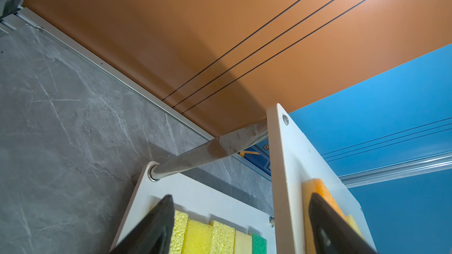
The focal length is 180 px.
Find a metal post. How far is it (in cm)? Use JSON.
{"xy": [235, 141], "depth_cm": 24.9}
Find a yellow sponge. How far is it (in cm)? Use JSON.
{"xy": [223, 233], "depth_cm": 40.9}
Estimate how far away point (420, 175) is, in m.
0.747
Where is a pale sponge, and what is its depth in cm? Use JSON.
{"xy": [242, 253], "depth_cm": 42.8}
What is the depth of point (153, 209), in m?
0.081
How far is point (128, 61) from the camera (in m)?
0.445
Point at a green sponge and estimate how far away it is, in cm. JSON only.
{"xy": [258, 241], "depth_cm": 48.9}
